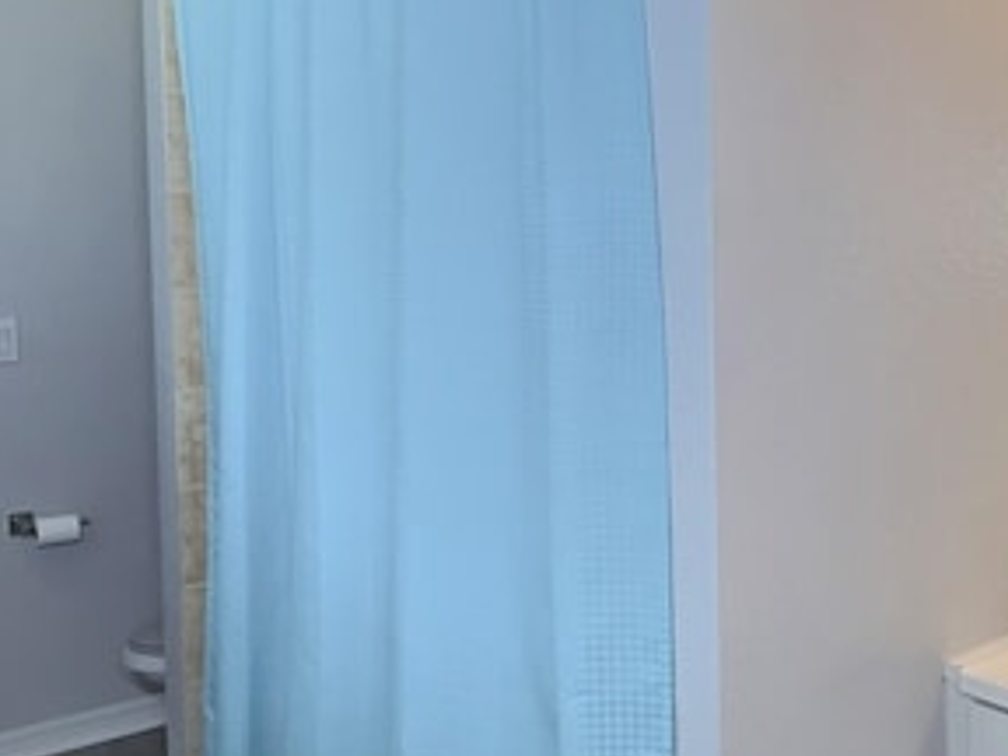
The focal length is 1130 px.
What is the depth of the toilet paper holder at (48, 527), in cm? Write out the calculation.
Edges: (7, 527), (87, 531)
Actual size ≈ 20.4 cm
Apparent size = √((87 − 7)² + (531 − 527)²) = 80 px
Distance = focal length × actual size ÷ apparent size = 1130 × 20.4 ÷ 80 = 288.1 cm
